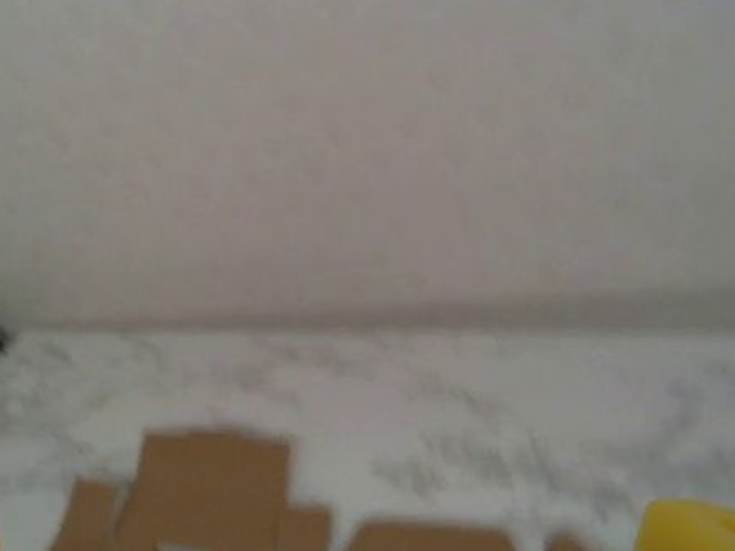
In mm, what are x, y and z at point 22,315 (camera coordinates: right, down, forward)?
(-473, 55, 860)

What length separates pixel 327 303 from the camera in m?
0.72

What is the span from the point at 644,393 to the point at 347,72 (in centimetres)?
36.1

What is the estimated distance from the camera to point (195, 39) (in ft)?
1.73

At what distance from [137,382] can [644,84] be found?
1.913 feet

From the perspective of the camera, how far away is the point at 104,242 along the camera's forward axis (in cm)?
72.0

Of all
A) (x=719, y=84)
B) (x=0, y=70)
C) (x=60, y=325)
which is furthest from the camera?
(x=60, y=325)

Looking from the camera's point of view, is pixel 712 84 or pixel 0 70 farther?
pixel 0 70

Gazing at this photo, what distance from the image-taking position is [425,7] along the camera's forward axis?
479mm

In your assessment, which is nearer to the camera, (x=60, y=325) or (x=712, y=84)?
(x=712, y=84)

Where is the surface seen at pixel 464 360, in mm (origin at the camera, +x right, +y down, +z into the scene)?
(92, 82, 641)

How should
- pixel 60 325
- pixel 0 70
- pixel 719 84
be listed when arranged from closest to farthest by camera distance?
1. pixel 719 84
2. pixel 0 70
3. pixel 60 325

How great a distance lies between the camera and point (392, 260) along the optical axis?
0.65m

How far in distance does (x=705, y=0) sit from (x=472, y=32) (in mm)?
150

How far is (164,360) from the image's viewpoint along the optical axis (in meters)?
0.75

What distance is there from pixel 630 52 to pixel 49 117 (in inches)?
20.22

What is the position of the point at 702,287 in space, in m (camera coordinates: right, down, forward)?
(0.296, 0.010, 0.605)

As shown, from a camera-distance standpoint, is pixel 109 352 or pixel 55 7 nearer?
pixel 55 7

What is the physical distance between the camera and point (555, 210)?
0.58 metres

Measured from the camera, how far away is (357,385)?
648mm

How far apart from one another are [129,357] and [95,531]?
0.785 feet

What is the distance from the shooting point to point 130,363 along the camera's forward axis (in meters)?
0.76

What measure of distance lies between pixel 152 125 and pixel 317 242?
193mm
